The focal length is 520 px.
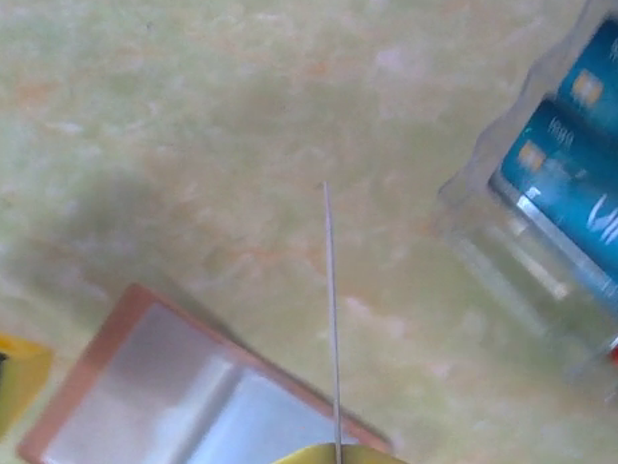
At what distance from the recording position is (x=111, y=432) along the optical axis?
27.4cm

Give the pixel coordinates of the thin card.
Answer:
[332, 320]

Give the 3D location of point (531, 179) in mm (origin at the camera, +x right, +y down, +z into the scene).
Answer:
(96, -23, 223)

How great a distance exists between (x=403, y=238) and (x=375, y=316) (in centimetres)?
4.4

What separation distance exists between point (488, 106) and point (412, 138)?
4.5 cm

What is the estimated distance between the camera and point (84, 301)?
0.31 m

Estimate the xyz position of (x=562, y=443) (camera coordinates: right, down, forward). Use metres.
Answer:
(0.112, 0.094, 0.220)

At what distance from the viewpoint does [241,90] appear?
33.3 cm

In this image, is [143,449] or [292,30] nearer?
[143,449]

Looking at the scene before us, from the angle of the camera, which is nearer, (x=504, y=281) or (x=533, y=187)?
(x=533, y=187)

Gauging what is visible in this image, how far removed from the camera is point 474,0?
0.31 meters

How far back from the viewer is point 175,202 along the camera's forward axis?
0.32 metres

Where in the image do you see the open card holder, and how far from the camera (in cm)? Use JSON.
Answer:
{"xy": [186, 412], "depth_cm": 26.6}

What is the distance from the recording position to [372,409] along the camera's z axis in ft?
0.80

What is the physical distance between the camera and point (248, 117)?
32.5 cm

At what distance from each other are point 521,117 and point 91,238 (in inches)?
10.17

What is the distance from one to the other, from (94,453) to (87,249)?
4.67 inches

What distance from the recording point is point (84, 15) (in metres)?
0.39

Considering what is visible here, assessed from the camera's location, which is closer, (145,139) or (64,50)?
(145,139)
